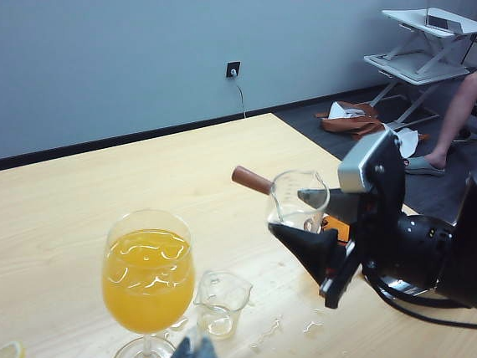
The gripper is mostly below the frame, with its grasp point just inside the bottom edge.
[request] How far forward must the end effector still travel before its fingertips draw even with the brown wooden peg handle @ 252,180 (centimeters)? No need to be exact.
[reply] 30 centimeters
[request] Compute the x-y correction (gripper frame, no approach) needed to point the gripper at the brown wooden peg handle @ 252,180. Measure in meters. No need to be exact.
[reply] right 0.03 meters / down 0.09 meters
